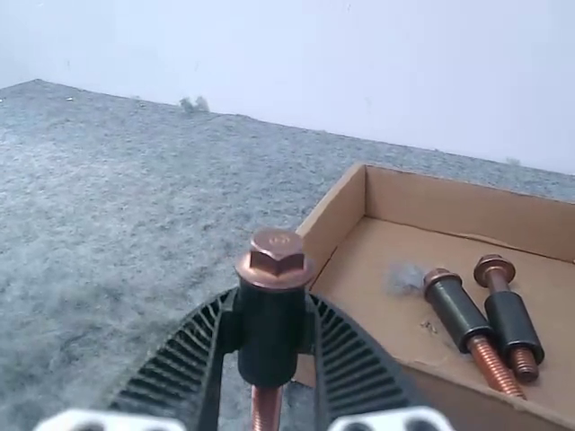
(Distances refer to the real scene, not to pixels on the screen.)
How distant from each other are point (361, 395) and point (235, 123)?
0.40 m

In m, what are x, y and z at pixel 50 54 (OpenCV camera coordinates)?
(-0.324, -0.219, 0.567)

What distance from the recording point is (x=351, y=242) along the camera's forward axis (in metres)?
0.26

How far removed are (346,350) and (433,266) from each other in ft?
0.52

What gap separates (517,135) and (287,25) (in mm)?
240

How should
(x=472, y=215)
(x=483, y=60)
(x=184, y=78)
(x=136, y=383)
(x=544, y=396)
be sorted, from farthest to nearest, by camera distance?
(x=184, y=78) > (x=483, y=60) > (x=472, y=215) > (x=544, y=396) > (x=136, y=383)

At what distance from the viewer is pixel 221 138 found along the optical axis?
0.41 meters

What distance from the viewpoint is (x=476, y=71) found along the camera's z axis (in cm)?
35.6

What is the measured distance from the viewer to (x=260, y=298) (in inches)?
4.02

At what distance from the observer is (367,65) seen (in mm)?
393

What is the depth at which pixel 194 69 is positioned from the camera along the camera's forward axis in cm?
47.9

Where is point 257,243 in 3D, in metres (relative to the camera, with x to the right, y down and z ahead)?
(-0.007, 0.008, 0.103)

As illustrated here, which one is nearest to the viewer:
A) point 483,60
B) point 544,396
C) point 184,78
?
point 544,396

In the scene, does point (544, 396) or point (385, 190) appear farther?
point (385, 190)

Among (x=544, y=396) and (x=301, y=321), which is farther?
(x=544, y=396)

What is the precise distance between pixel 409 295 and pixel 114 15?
47.6cm

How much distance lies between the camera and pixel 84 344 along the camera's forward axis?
0.20 m

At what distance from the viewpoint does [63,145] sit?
0.40 metres

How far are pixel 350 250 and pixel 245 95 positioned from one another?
28.0 cm

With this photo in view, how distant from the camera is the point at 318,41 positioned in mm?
403

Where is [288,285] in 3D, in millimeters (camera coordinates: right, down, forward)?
(1, 18, 101)

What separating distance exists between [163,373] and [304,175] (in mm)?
268
